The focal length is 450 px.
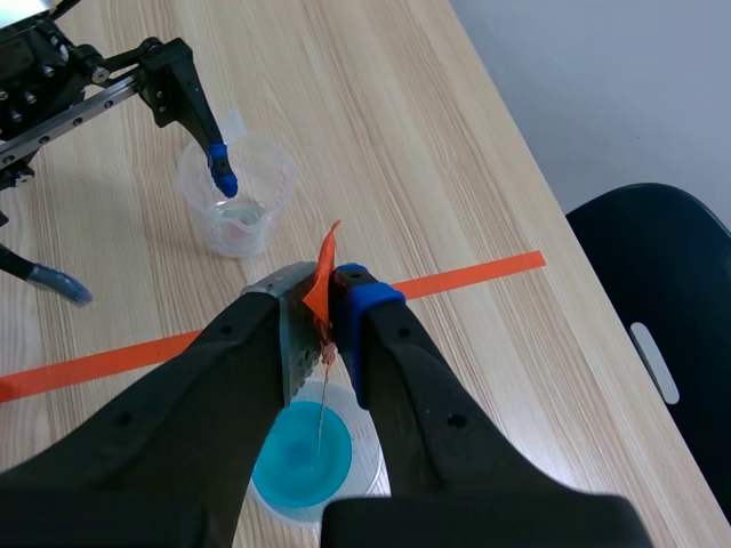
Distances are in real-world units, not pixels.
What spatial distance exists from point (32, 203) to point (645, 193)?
67.3cm

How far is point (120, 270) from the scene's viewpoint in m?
0.397

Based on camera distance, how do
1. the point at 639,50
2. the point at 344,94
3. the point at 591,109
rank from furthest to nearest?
the point at 591,109 → the point at 639,50 → the point at 344,94

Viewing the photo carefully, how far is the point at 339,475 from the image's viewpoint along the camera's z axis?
36.4 centimetres

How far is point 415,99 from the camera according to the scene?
58.0 cm

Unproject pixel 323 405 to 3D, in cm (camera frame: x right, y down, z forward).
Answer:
(-4.1, 11.4, 37.8)

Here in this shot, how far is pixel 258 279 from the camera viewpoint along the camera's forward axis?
430 millimetres

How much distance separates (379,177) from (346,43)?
20.9cm

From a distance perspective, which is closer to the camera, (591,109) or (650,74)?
(650,74)

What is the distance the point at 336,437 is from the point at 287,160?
0.243 meters

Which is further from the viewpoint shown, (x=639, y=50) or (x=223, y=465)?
(x=639, y=50)

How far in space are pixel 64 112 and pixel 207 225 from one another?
0.444 feet

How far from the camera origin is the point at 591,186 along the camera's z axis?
111.1 centimetres

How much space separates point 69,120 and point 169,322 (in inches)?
7.64

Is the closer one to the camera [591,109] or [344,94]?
[344,94]

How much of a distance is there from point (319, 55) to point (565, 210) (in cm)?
86.2

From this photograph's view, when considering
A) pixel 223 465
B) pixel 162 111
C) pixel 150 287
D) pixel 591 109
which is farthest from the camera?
pixel 591 109

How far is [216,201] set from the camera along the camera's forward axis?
0.441 meters

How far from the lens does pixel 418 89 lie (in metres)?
0.589

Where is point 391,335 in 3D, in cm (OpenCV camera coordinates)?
(0.4, 1.3, 8.9)

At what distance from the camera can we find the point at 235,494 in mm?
85

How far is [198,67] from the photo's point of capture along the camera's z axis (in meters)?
0.507

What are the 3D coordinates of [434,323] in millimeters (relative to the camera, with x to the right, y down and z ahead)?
(64, 54, 463)
